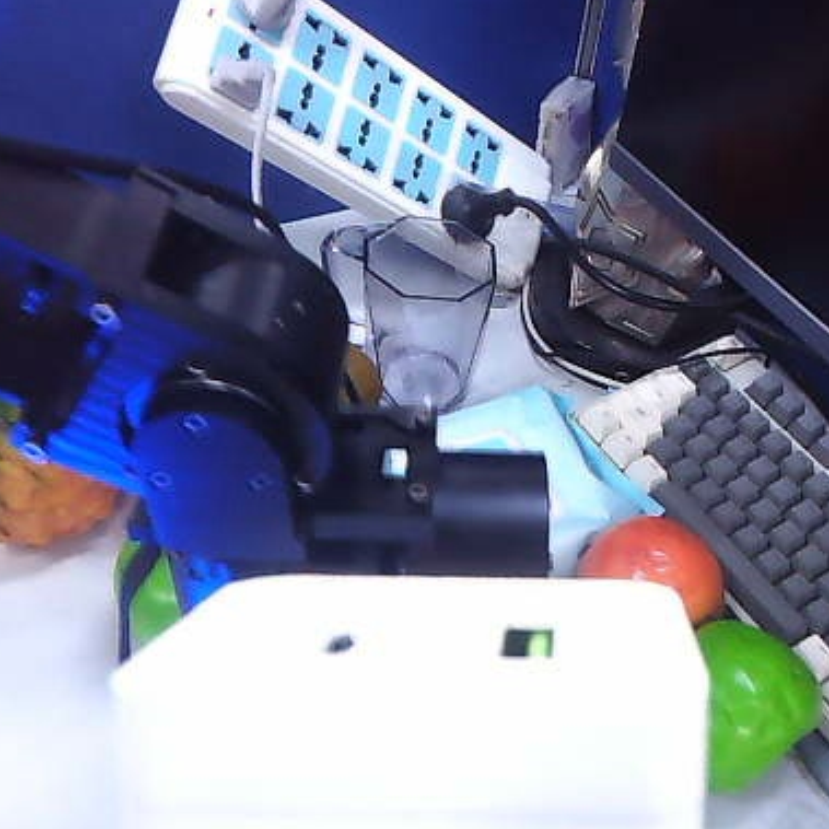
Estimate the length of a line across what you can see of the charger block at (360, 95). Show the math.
Actual size ≈ 10.6 cm
Opposite edges: (310, 185), (389, 46)
Size in pixels = √((389 − 310)² + (185 − 46)²) = 160 px
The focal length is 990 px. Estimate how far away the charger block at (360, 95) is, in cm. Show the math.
Depth = focal length × actual size ÷ size in pixels = 990 × 10.6 ÷ 160 = 65.6 cm
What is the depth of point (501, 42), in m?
0.736
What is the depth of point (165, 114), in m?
0.634
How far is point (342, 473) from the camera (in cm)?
27.1
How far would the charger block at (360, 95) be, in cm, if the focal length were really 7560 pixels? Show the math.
Depth = focal length × actual size ÷ size in pixels = 7560 × 10.6 ÷ 160 = 500.9 cm
